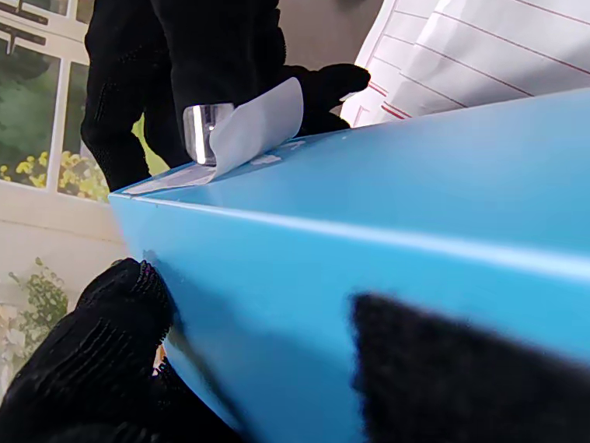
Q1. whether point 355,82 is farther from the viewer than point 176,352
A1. yes

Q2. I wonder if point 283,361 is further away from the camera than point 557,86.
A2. no

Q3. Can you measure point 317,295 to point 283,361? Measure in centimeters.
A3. 1.8 centimetres

